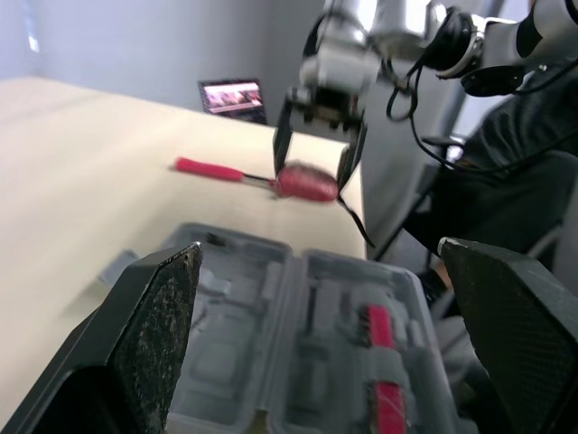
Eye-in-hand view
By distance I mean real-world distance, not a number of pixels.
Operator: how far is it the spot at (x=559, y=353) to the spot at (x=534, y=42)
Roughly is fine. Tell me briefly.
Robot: Around 371 mm, point to point.
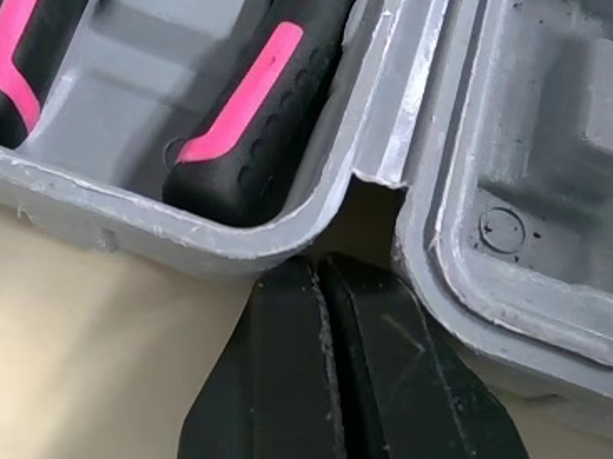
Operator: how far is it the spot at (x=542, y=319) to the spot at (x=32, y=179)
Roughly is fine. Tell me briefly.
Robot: Around 61 mm, point to point.
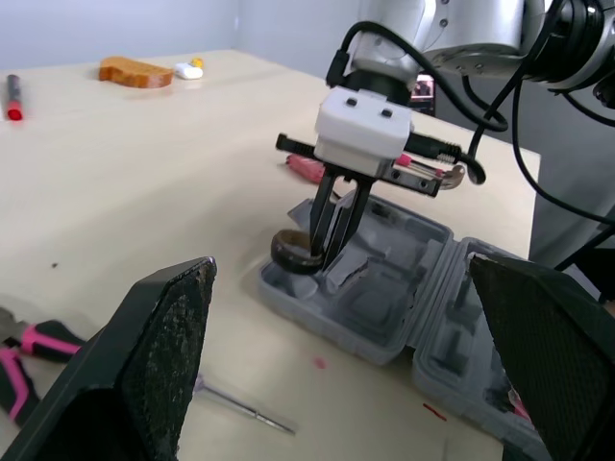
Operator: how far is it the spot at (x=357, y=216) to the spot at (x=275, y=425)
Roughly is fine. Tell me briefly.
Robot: Around 147 mm, point to point.
